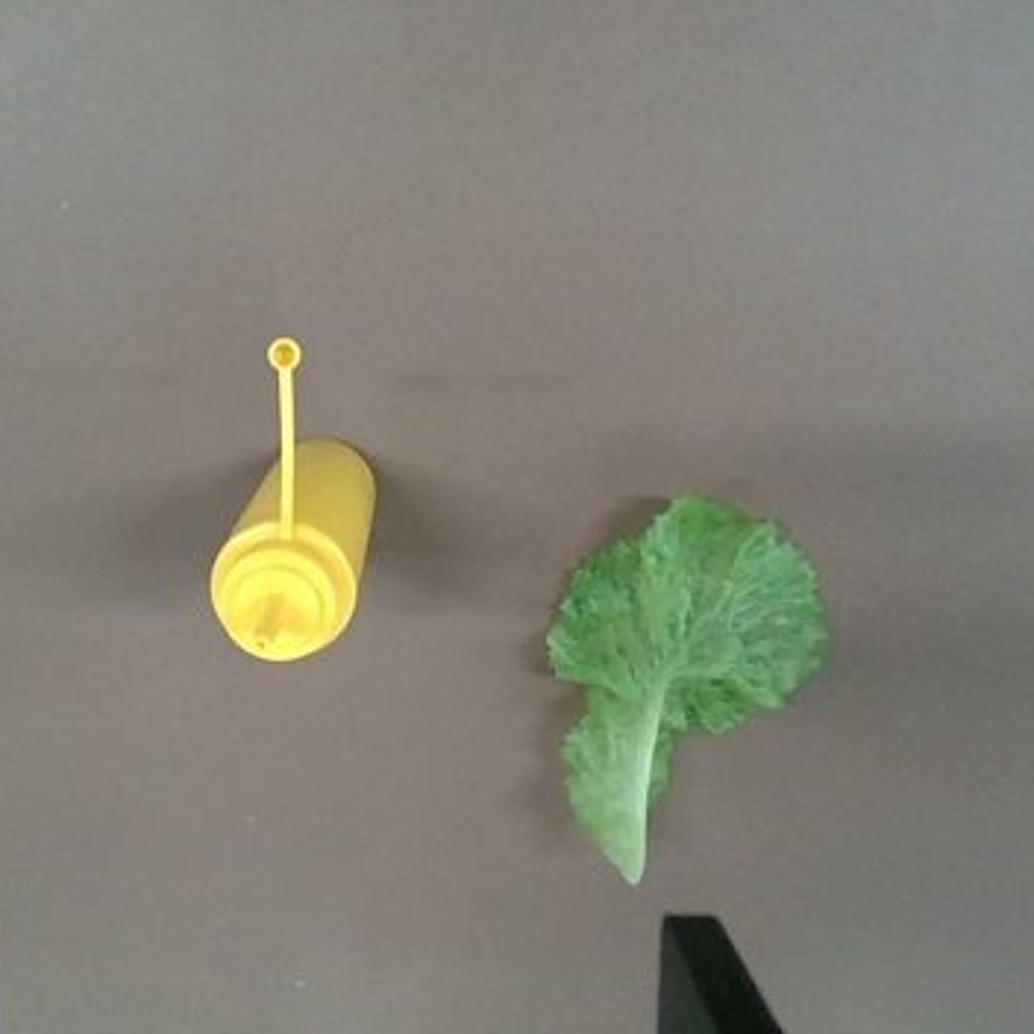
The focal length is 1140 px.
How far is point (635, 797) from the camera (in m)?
0.50
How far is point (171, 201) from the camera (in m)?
0.47
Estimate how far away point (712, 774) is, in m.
0.54
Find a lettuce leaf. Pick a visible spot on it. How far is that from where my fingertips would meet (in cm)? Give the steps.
Where the fingertips would meet: at (337, 941), depth ~ 16.4 cm
Lettuce leaf: at (688, 627), depth ~ 50.0 cm
Forward = object depth - fingertip depth = 50.0 - 16.4 = 33.6 cm
Right of the fingertips ~ 13.2 cm
Down from the fingertips ~ -1.6 cm
Straight-line distance = sqrt(forward**2 + right**2 + down**2) = sqrt(33.6**2 + 13.2**2 + (-1.6)**2) = 36.1 cm
